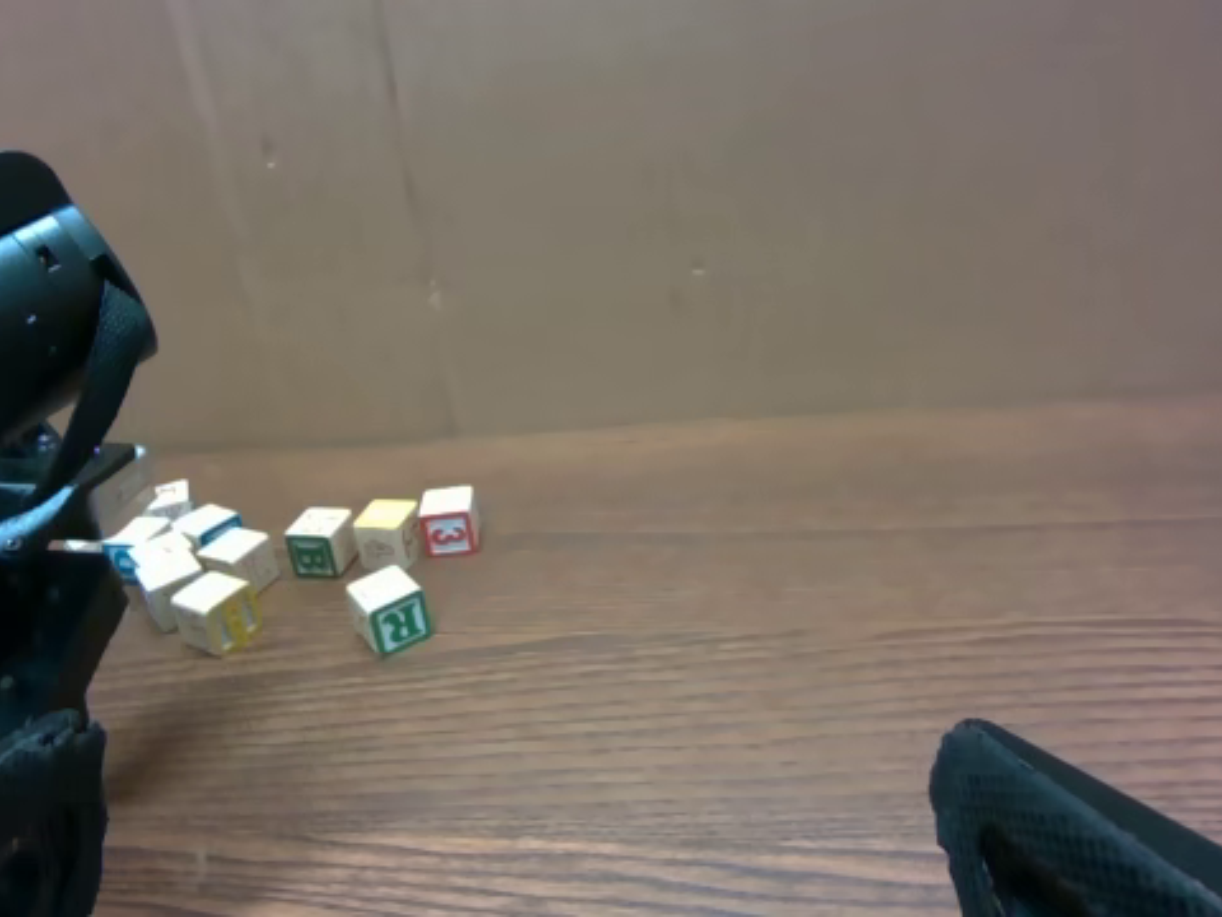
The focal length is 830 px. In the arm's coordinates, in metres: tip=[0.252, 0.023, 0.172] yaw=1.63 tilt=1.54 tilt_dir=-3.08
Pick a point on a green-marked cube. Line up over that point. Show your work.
Green-marked cube: at (393, 612)
Where the gripper would land: below the image
Offset right in the image ≈ -0.094 m
Offset up in the image ≈ 0.260 m
Image right, in the arm's axes = (cos(yaw), sin(yaw)) = (cos(1.63), sin(1.63)) = (-0.059, 0.998)
Image up, in the arm's axes = (-sin(yaw), cos(yaw)) = (-0.998, -0.059)
Move = offset right * image right + offset up * image up = -0.094 * (-0.059, 0.998) + 0.260 * (-0.998, -0.059) = (-0.254, -0.109) m
Target = tip + move = (0.252, 0.023) + (-0.254, -0.109) = (-0.002, -0.086) m
Length of the move = sqrt((-0.254)^2 + (-0.109)^2) = 0.276 m
Already lined up (within 0.02 m)? 0.276 >= 0.02, so no
